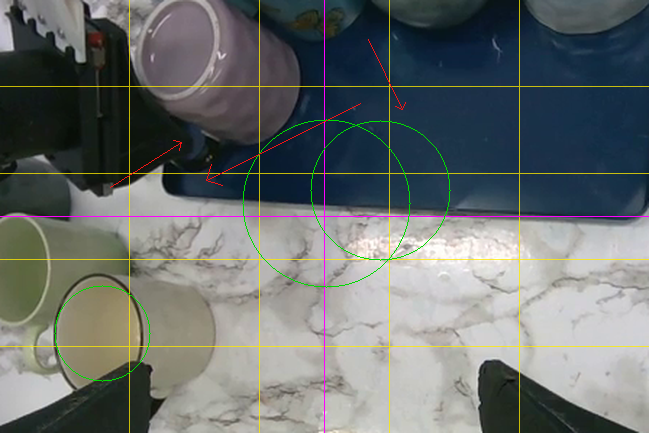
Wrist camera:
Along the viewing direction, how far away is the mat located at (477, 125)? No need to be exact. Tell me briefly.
Its depth is about 372 mm.
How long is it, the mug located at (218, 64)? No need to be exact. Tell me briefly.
That's around 117 mm.
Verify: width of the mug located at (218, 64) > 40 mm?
Yes.
